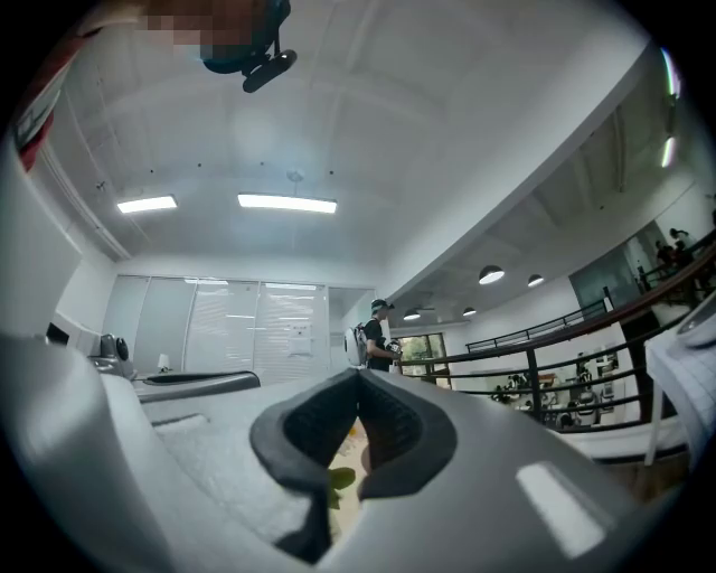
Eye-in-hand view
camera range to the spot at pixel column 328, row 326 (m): 2.7
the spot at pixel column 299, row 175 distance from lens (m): 1.5
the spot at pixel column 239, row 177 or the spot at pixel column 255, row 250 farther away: spot at pixel column 255, row 250
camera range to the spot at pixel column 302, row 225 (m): 3.0
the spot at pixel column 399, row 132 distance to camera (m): 1.9
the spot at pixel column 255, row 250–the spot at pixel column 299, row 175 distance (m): 1.9
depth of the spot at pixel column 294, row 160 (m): 2.1
